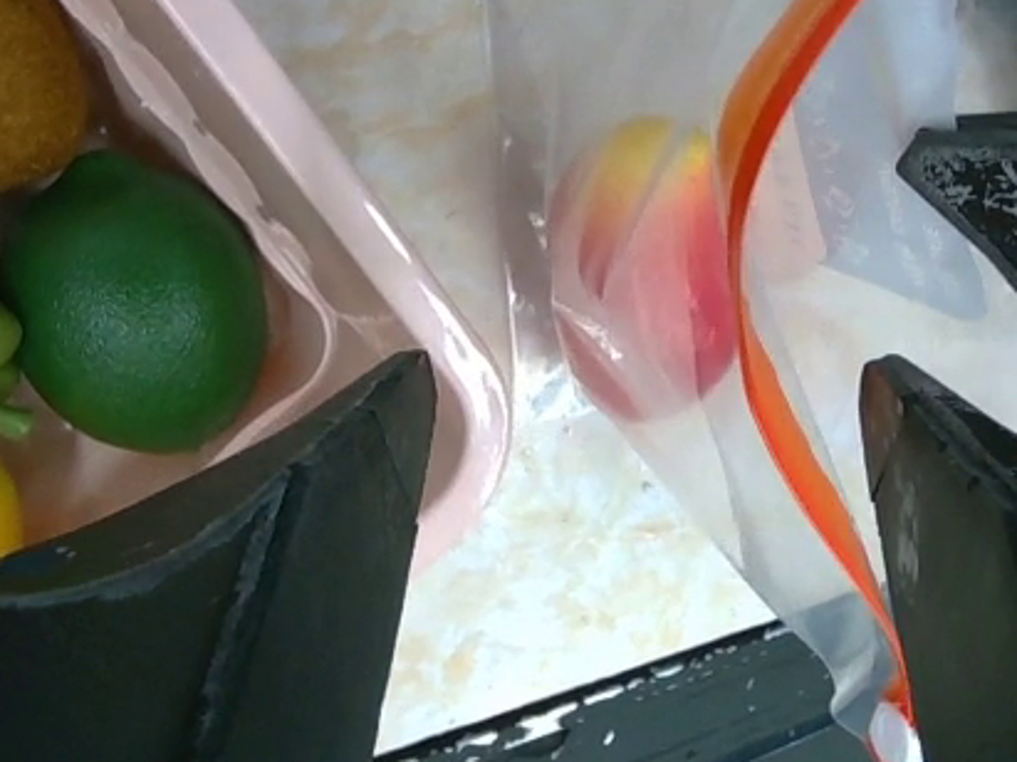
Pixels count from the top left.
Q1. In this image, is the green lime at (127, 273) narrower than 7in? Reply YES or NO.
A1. YES

